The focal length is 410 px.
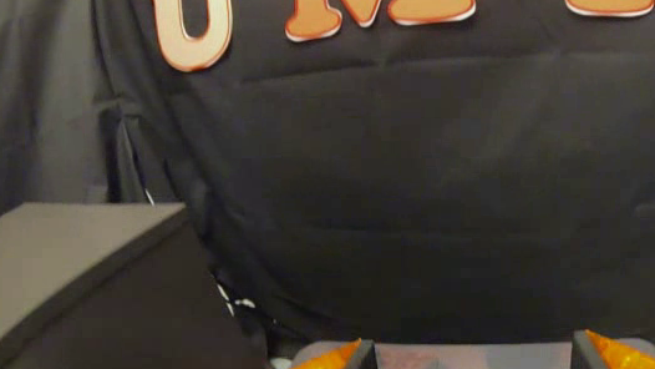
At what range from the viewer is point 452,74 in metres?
0.68

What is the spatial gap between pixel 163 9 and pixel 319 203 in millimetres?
749

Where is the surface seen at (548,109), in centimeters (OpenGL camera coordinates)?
(37.1, 15.4, -61.6)

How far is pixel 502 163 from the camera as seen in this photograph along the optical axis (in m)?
0.70

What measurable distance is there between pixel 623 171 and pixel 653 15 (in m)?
0.34

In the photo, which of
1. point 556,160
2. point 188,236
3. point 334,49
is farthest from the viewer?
point 334,49

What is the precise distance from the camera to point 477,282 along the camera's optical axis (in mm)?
832

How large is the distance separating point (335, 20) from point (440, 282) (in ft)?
2.23

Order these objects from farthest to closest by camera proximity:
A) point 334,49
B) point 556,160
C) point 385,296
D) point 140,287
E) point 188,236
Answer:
1. point 385,296
2. point 334,49
3. point 556,160
4. point 188,236
5. point 140,287

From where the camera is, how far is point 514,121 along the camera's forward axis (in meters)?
0.65

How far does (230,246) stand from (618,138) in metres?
1.09

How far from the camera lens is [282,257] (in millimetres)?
1106

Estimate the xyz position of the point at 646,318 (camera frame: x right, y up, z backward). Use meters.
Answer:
(0.695, -0.369, -0.672)

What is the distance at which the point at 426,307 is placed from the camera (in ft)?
3.08

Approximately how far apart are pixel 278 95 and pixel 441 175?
0.40 m

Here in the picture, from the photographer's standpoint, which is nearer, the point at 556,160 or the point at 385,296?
the point at 556,160

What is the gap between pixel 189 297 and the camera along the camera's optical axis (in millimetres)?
329

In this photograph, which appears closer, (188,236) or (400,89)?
(188,236)

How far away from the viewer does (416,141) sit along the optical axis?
30.00 inches

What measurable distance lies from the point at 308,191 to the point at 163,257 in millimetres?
641

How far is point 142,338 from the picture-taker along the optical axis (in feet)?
0.87

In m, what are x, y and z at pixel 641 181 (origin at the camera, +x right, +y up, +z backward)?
(0.558, 0.007, -0.577)

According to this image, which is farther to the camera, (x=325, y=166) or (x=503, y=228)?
(x=325, y=166)
